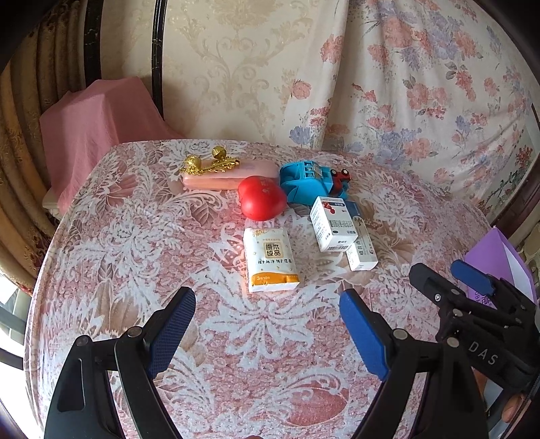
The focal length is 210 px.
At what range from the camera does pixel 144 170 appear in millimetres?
318

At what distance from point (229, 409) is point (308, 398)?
81 millimetres

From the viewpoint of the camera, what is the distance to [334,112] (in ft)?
1.803

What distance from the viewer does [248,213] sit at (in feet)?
0.842

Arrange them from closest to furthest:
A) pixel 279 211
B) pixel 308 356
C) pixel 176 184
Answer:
pixel 308 356 → pixel 279 211 → pixel 176 184

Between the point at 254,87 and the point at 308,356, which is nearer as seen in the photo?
the point at 308,356

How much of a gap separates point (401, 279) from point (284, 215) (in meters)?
0.206

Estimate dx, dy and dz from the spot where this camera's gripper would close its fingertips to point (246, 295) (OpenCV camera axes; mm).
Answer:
(-21, 34, 91)

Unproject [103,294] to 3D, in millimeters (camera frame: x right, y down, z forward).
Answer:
(-195, 73, 184)

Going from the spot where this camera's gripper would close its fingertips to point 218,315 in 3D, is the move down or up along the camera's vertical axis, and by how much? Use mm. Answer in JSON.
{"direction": "down", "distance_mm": 51}

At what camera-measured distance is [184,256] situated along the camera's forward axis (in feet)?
0.779

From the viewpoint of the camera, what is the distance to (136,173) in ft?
1.021

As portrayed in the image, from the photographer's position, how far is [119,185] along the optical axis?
0.289 m

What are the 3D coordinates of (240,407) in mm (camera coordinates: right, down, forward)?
(-25, 168, 148)

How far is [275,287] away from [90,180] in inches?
15.37

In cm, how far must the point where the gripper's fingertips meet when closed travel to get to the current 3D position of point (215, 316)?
10.3

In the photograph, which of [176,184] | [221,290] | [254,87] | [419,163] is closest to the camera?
[221,290]

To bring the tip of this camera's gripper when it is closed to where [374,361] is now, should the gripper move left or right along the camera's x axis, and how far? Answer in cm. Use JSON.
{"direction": "right", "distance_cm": 4.4}

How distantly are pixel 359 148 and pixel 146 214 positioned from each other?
2.243ft

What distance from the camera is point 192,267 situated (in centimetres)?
23.1

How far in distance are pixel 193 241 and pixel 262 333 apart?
139 millimetres

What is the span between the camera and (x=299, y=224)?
0.295 meters

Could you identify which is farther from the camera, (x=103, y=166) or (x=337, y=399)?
(x=103, y=166)

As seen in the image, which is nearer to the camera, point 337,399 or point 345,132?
point 337,399

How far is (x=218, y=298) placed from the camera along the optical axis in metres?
0.215

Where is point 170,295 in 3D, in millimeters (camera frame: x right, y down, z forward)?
(-106, 69, 205)

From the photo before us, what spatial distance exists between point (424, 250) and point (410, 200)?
146 mm
